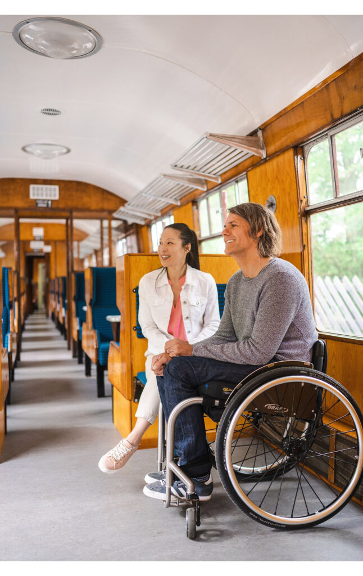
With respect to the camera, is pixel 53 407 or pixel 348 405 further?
pixel 53 407

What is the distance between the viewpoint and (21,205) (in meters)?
8.50

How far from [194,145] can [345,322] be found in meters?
2.21

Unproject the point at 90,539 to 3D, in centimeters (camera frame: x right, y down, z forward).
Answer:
(-38, 106, 208)

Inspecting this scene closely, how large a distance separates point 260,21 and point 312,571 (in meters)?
2.95

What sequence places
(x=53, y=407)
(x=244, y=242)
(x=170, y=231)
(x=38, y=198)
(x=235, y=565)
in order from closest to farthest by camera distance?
1. (x=235, y=565)
2. (x=244, y=242)
3. (x=170, y=231)
4. (x=53, y=407)
5. (x=38, y=198)

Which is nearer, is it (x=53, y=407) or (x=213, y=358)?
(x=213, y=358)

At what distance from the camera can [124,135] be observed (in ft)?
20.1

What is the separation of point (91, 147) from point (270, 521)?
5.87 m

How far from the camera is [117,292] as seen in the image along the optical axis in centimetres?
356

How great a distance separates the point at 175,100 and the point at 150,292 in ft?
8.10

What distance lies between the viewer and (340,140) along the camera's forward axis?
10.7ft

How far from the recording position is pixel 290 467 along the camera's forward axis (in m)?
2.64

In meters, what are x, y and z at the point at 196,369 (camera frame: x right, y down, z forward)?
(0.06, 0.35, 2.15)

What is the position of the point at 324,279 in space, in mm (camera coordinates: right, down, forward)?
(1014, -58, 3502)

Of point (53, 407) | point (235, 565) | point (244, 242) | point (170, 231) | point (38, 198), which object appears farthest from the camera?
point (38, 198)

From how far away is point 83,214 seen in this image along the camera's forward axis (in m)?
8.75

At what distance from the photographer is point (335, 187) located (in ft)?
10.8

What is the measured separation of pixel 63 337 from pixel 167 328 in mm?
8471

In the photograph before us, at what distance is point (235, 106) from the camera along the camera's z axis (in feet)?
13.9

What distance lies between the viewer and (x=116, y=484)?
2719 millimetres

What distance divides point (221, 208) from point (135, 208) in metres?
2.66

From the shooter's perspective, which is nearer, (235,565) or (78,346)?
(235,565)
